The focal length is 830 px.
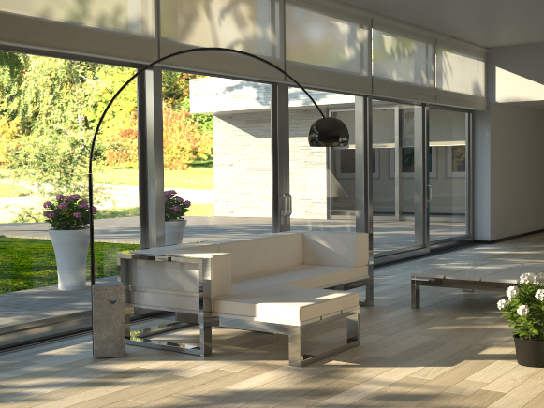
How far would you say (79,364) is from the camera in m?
5.21

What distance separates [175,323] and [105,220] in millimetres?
980

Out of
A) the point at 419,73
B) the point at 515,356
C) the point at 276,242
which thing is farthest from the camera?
the point at 419,73

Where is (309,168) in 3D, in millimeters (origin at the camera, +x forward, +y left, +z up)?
(8850, -396, 373)

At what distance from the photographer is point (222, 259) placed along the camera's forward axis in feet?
18.2

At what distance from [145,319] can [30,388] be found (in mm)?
2144

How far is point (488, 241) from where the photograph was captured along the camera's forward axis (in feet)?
43.1

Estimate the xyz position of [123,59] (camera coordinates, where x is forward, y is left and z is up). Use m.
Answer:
(6.39, 1.15, 1.12)

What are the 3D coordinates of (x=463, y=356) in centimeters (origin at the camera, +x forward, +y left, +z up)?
(537, -123, -98)

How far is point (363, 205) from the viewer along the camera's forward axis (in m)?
9.88

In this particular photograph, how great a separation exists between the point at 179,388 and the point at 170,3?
11.6 feet

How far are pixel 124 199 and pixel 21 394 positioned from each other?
2416mm

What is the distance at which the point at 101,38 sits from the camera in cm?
622

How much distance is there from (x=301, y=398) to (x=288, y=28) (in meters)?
4.84

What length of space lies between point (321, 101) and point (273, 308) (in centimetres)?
427

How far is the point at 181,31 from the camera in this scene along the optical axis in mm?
6982

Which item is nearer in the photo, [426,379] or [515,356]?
[426,379]

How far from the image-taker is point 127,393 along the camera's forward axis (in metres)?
4.51

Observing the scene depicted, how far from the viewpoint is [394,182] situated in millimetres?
10764

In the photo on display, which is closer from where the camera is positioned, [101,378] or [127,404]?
[127,404]

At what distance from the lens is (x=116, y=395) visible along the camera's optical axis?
448 cm

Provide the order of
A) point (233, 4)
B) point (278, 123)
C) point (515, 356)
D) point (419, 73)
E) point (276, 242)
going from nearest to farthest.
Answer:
1. point (515, 356)
2. point (276, 242)
3. point (233, 4)
4. point (278, 123)
5. point (419, 73)

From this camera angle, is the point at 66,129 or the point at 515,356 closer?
the point at 515,356
